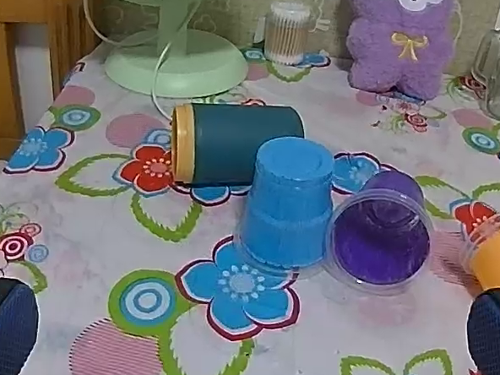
Input: Should the photographer's focus distance for the blue cup near 288,209 be set farther or nearer compared with that for the cotton-swab jar near 288,19?
Output: nearer
Input: Towing the blue cup near 288,209 and the cotton-swab jar near 288,19 away from the lens together, is the cotton-swab jar near 288,19 the trailing one?
Output: no
